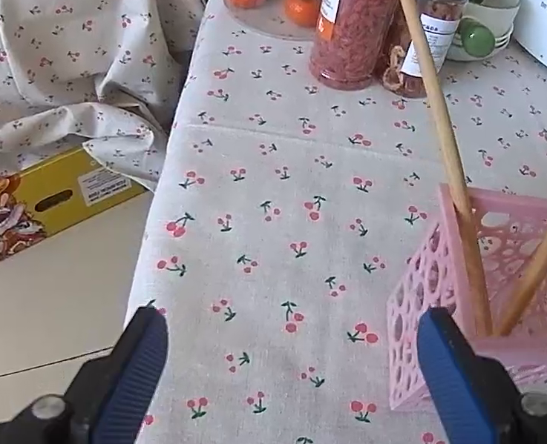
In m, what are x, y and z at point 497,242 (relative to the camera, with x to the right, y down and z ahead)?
(0.110, 0.011, 0.207)

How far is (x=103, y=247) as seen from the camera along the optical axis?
61.7 cm

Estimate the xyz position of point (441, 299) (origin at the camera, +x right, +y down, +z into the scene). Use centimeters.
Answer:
(7.0, 3.3, 18.2)

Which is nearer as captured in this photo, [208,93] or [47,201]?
[208,93]

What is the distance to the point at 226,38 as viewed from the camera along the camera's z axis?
0.40m

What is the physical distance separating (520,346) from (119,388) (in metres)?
0.13

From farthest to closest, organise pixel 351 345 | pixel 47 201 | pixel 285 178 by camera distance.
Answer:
pixel 47 201 → pixel 285 178 → pixel 351 345

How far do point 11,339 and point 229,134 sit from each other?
43.2 cm

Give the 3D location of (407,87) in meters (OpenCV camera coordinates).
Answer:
(0.116, -0.116, 0.373)

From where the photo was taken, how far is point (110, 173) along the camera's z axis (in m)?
0.60

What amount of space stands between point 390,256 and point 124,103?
16.01 inches

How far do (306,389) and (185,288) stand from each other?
0.285 ft

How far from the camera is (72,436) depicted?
0.232 feet

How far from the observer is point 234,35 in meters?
0.40

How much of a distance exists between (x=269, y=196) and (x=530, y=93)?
0.32m

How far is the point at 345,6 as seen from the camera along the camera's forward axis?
309 millimetres

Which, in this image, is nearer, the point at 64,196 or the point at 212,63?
the point at 212,63

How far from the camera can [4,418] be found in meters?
0.46

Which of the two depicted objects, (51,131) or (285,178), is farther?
(51,131)

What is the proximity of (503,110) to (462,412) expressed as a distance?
1.258ft

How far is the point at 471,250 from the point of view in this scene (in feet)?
0.56

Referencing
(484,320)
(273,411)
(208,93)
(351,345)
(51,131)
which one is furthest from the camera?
(51,131)

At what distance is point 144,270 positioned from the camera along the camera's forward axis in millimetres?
261
